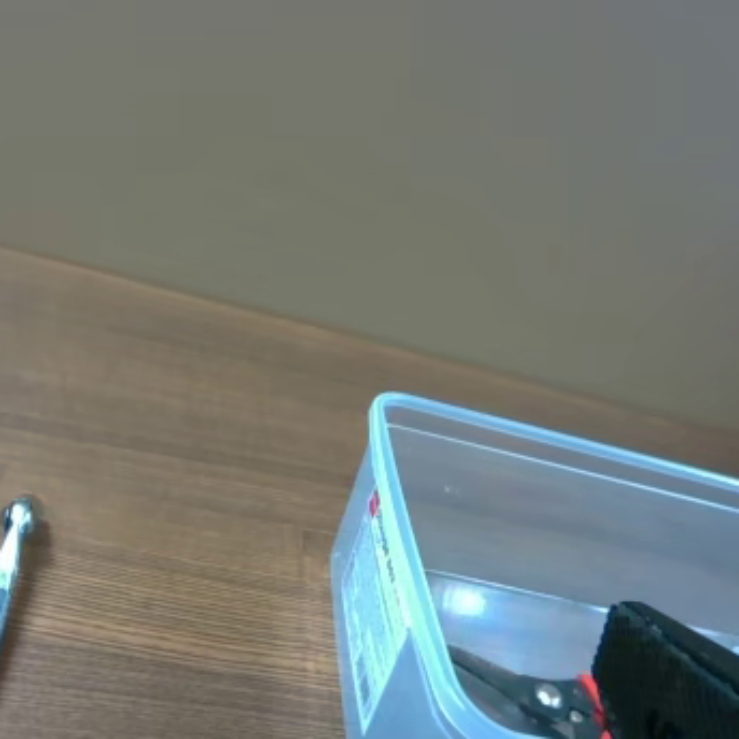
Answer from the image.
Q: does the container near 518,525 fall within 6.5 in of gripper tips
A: No.
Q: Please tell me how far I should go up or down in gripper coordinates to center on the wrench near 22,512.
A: Down: 4.5 in.
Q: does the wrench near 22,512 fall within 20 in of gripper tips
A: Yes.
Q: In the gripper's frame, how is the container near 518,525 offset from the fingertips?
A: Right: 5.1 in, down: 6.2 in, forward: 9.1 in.
